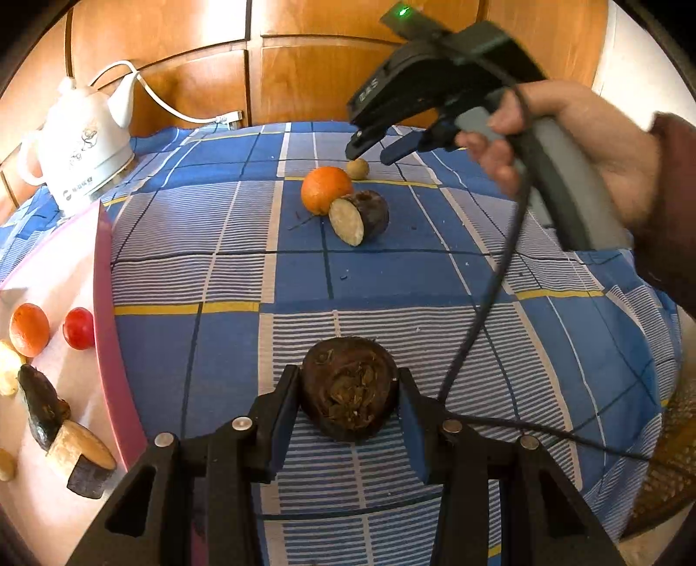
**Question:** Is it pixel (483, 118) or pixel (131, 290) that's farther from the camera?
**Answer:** pixel (131, 290)

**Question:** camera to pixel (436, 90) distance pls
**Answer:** about 11.1 centimetres

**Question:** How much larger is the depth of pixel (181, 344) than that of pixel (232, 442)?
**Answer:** about 6.0 centimetres

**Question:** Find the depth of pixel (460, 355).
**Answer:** about 13.6 centimetres

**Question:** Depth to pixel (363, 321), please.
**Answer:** about 14.9 centimetres

